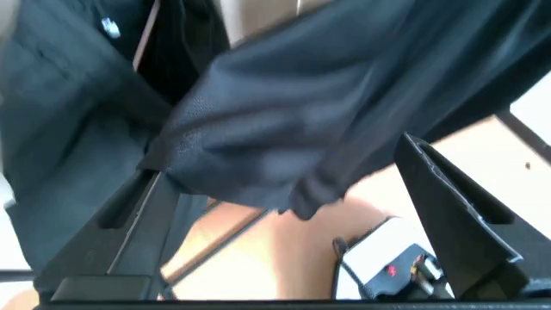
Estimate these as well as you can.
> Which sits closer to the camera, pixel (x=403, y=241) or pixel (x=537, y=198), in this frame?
pixel (x=403, y=241)
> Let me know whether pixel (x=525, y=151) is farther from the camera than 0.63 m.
yes
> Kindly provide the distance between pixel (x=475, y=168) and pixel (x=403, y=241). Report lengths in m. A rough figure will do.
0.7
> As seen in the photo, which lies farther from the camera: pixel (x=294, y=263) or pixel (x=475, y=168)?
pixel (x=475, y=168)
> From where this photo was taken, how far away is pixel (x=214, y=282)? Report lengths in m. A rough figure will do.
1.1
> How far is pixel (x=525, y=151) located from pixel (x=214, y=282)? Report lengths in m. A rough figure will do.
1.6
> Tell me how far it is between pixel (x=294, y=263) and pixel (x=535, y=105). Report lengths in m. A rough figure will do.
1.3
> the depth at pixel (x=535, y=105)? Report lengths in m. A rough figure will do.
1.3
